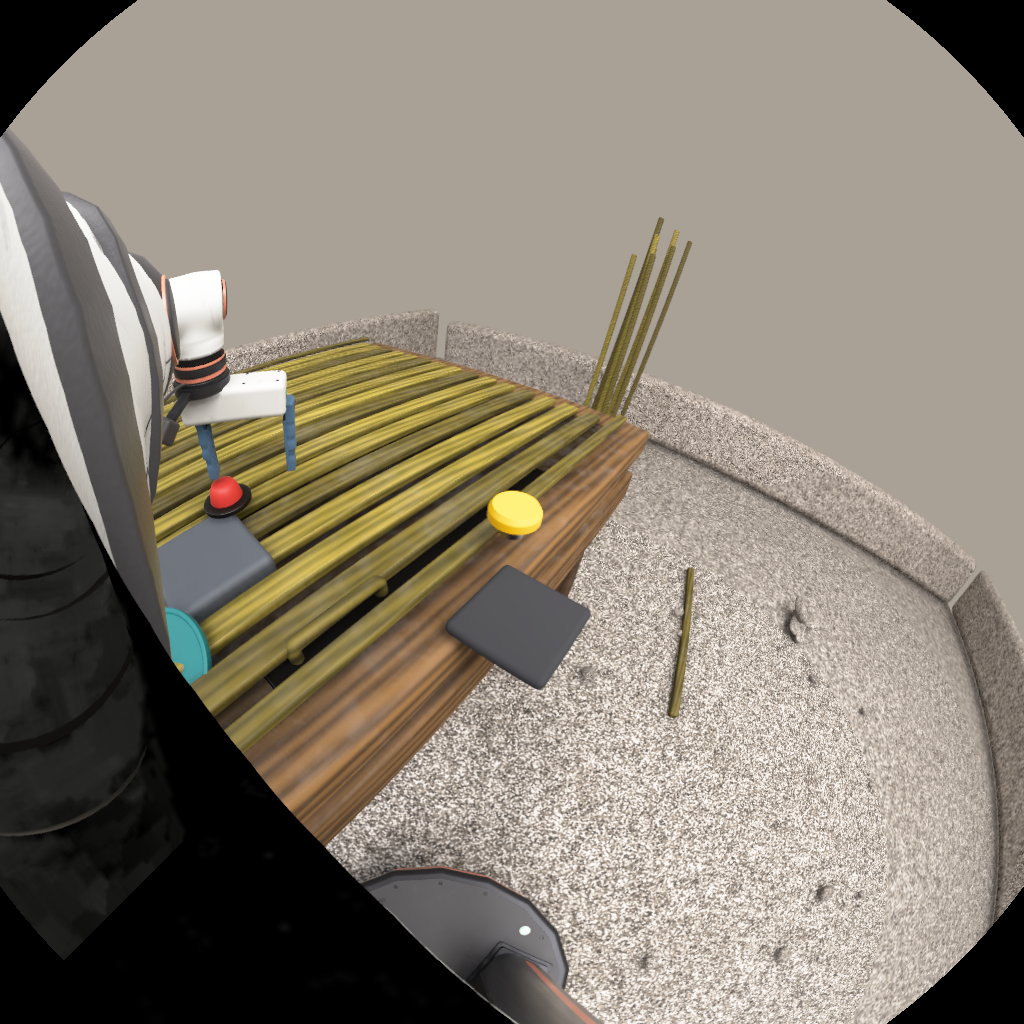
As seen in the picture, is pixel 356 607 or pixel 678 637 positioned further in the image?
pixel 678 637

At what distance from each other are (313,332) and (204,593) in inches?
103.49

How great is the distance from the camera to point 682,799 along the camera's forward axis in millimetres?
844

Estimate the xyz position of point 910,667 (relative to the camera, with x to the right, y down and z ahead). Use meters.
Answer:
(2.323, 0.906, 1.211)

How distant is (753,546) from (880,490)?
1336 mm

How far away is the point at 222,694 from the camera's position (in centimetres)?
24.1

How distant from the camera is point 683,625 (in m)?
1.382

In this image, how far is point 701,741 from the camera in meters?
1.006

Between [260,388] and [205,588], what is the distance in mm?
220

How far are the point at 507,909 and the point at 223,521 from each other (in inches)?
32.95

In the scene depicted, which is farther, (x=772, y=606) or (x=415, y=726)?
(x=772, y=606)

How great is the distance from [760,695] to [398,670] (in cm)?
146.1

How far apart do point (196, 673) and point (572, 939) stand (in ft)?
3.430

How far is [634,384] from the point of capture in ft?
7.040

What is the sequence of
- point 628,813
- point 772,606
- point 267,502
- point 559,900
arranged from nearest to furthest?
point 267,502
point 559,900
point 628,813
point 772,606

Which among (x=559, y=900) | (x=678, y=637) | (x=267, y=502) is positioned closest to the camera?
(x=267, y=502)

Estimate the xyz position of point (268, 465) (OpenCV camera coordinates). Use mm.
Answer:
(-385, -74, 517)

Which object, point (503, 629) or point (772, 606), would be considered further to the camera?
point (772, 606)

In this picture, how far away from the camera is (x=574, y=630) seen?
38.7 centimetres

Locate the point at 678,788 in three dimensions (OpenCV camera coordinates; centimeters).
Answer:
(50.8, 84.3, 87.5)

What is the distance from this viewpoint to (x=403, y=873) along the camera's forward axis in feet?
1.604

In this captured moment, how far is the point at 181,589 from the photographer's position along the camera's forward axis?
0.961 ft

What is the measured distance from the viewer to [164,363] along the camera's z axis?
0.061m
